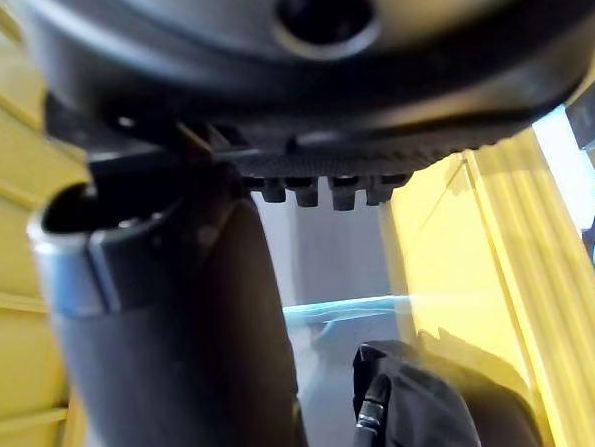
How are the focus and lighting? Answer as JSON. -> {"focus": "soft, with the nearest parts blurry", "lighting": "bright on the yellow walls, with the near parts dark"}
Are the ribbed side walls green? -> No, they're yellow.
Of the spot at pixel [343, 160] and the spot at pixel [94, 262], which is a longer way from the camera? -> the spot at pixel [343, 160]
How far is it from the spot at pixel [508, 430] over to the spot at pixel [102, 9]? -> 19.0 centimeters
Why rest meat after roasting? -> Resting lets the juices settle, so less is lost when the meat is carved.
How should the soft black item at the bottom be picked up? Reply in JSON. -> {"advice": "Grip a fold of the soft material gently but firmly, then lift slowly so it doesn't slip or snag."}
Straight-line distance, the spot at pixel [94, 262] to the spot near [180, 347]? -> 2.0 centimeters
